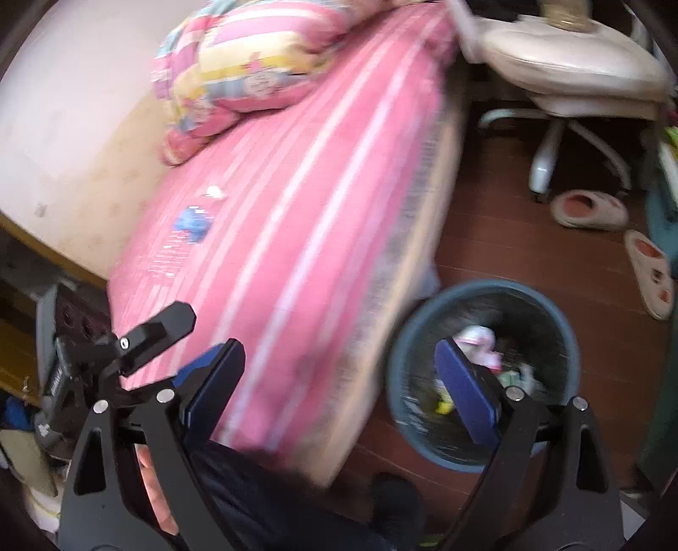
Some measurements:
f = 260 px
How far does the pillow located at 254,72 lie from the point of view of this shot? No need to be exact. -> 43 cm, roughly.
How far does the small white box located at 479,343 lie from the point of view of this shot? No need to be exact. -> 41 cm, roughly.
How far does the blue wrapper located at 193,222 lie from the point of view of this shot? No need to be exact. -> 41 cm, roughly.
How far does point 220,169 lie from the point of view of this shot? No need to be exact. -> 58 cm, roughly.
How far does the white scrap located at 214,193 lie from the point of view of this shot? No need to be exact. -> 52 cm, roughly.
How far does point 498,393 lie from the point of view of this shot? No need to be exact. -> 7 cm, roughly.
